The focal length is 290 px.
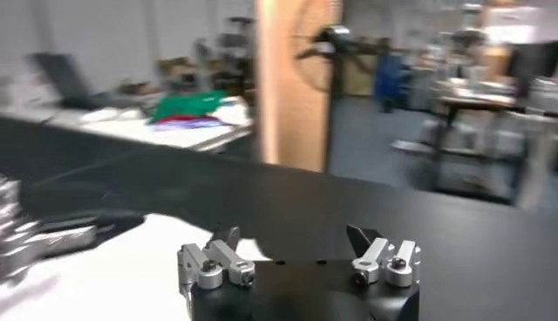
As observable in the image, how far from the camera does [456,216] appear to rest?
44.7 cm

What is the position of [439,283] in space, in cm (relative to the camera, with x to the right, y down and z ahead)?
(17.9, 13.3, 32.0)

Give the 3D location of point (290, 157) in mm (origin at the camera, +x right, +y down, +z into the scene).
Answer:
(74, -54, 2100)

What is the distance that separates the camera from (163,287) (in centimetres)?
31.5

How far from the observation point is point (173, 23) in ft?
13.374

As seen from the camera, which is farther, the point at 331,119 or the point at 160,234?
the point at 331,119

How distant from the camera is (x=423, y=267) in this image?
1.134 feet

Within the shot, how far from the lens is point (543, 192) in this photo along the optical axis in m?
2.290

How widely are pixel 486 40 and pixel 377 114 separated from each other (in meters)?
2.074

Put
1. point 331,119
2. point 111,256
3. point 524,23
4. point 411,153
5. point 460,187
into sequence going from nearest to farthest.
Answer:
point 111,256 → point 331,119 → point 460,187 → point 411,153 → point 524,23

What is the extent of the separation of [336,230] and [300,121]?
1.611 m

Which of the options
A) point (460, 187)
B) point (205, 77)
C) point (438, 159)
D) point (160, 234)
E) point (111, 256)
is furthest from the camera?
point (205, 77)

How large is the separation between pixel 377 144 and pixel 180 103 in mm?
2908

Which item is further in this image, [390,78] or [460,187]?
[390,78]

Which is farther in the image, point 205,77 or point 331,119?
point 205,77

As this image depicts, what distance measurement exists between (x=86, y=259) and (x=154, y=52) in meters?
4.112

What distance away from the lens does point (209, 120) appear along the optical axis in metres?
1.030

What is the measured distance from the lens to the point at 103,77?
10.949 ft

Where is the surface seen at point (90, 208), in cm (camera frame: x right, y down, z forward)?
(-32.0, 7.4, 47.9)

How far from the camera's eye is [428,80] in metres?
5.421

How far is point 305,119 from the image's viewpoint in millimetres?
1958

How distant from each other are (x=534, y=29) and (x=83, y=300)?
708.4 centimetres

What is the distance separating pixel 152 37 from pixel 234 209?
411.9cm
